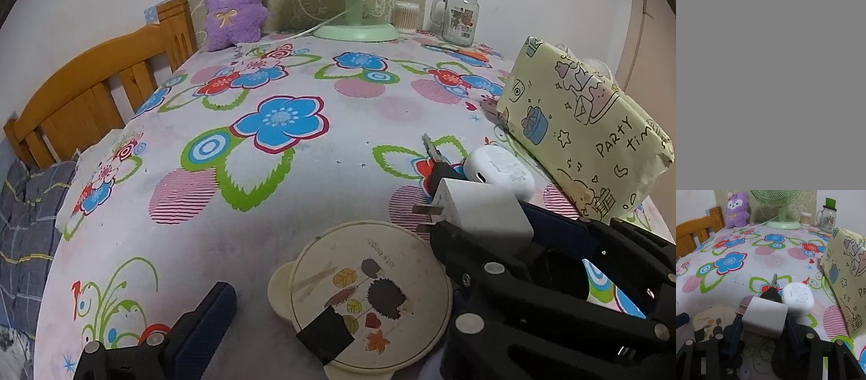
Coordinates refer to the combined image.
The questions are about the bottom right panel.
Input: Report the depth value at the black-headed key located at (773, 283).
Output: 17.8 cm
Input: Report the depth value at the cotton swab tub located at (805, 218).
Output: 43.9 cm
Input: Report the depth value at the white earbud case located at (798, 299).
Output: 13.1 cm
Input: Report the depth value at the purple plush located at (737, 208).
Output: 40.3 cm
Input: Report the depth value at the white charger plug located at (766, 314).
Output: 11.0 cm
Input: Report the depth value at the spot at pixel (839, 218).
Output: 44.7 cm
